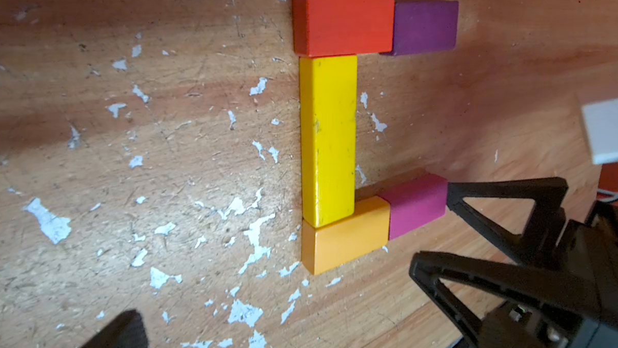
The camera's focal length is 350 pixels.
**If a level laser beam moves downward across the image from its top, which of the orange block near column 346, row 242 or the yellow bar near column 326, row 138 does it cross first?**
The yellow bar

**With a dark bar growing down from the image's top, would the red block near column 343, row 23 stay uncovered longer than the yellow bar near column 326, row 138?**
No

